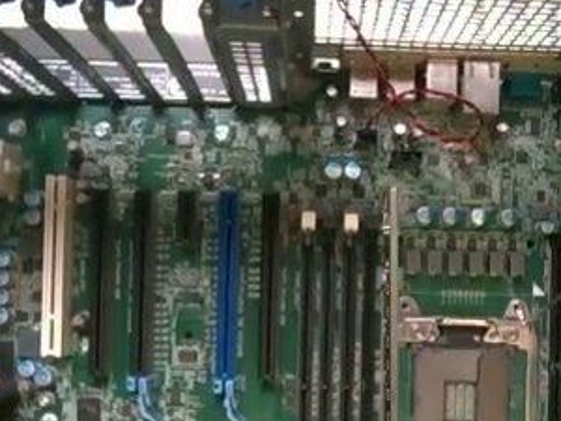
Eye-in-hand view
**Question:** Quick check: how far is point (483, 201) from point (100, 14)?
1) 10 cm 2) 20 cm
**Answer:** 2) 20 cm

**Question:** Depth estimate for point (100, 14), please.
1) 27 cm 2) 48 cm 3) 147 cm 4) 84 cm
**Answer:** 1) 27 cm

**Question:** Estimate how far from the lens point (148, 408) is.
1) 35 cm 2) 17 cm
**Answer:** 1) 35 cm

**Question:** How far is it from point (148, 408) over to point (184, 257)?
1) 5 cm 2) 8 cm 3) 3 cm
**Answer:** 2) 8 cm

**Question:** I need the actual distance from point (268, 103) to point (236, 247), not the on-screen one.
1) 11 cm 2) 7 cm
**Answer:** 2) 7 cm

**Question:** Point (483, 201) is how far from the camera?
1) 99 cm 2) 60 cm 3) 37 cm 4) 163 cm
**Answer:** 3) 37 cm

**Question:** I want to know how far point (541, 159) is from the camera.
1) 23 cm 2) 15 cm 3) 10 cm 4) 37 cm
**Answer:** 4) 37 cm

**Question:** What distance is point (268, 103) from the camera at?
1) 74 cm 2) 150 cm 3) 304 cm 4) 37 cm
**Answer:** 4) 37 cm

